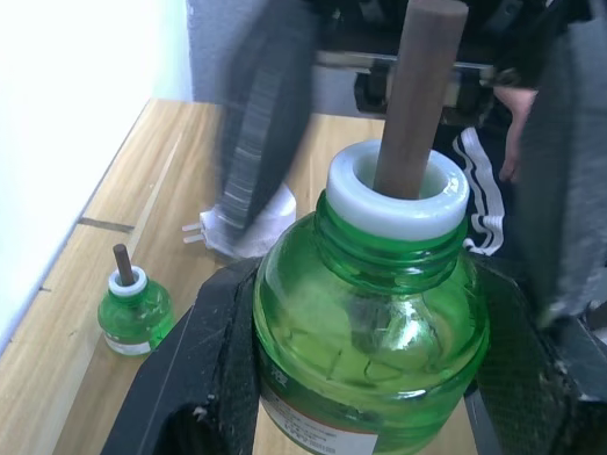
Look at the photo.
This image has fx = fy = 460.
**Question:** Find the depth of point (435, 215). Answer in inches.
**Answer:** 2.5 in

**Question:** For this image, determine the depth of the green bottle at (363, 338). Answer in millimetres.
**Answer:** 70 mm

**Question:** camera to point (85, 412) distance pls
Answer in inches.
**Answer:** 10.4 in

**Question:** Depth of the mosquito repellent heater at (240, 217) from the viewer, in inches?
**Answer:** 3.3 in

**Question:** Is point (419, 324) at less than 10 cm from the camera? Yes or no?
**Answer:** yes

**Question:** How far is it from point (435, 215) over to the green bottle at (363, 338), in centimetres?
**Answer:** 2.2 cm

